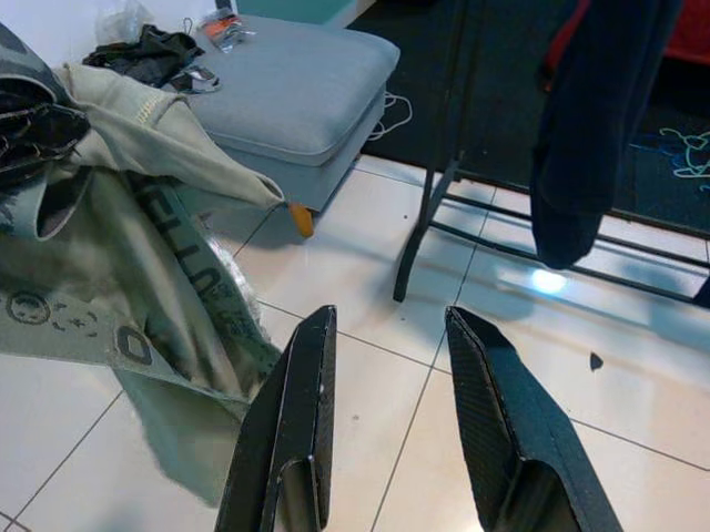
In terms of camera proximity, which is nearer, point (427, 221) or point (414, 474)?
point (414, 474)

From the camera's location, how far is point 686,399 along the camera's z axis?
83.3 centimetres

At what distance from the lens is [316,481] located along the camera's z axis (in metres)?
0.071

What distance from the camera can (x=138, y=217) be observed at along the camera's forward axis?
178 millimetres

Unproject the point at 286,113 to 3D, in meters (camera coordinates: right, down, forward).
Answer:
(-0.128, -0.283, 0.869)

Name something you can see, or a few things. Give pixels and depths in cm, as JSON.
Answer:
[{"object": "garment", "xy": [123, 278], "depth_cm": 18.5}]

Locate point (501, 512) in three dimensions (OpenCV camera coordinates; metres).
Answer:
(0.024, 0.041, 0.074)

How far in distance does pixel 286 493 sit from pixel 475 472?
38mm

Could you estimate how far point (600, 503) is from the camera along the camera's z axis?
6.3 centimetres

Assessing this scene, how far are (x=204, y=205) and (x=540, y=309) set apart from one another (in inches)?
36.10

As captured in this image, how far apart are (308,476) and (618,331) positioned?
3.358 feet

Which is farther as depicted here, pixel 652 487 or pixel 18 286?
pixel 652 487

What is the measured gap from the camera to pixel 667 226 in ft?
3.596

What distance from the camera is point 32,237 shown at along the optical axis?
0.137m

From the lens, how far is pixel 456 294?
995 mm

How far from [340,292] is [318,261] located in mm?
105

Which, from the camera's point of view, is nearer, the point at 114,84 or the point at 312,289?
the point at 114,84

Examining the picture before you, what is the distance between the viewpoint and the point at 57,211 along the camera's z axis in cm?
13.6
